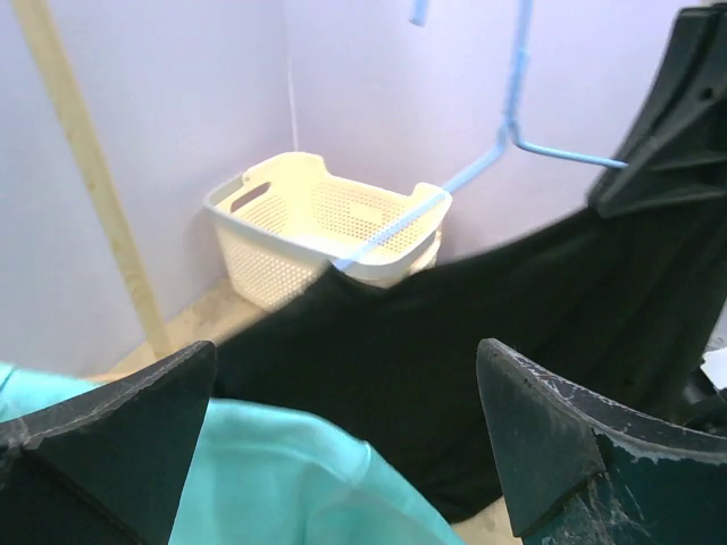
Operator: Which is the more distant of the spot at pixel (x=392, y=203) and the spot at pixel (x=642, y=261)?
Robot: the spot at pixel (x=392, y=203)
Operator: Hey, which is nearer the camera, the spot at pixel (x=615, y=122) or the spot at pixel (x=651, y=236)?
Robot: the spot at pixel (x=651, y=236)
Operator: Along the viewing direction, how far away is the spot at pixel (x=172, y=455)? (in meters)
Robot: ~0.114 m
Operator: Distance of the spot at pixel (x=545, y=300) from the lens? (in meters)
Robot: ~0.308 m
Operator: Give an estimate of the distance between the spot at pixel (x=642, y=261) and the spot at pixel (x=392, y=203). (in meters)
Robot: ~0.564 m
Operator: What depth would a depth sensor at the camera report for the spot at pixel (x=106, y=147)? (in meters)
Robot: ~0.603 m
